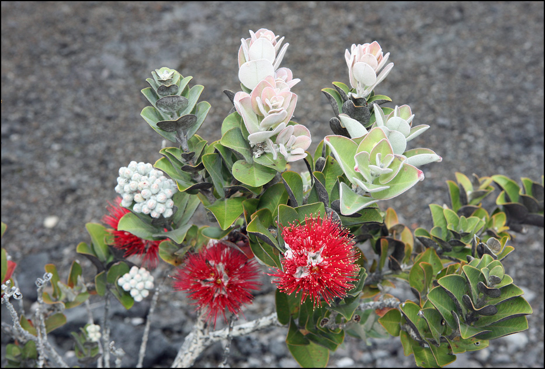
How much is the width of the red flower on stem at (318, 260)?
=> 0.063 m
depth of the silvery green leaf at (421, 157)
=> 0.374 m
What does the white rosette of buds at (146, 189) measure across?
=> 0.049 m
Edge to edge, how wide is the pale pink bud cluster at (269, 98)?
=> 0.041 m
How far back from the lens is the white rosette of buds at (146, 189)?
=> 0.434 m
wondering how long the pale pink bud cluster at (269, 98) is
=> 0.088 m
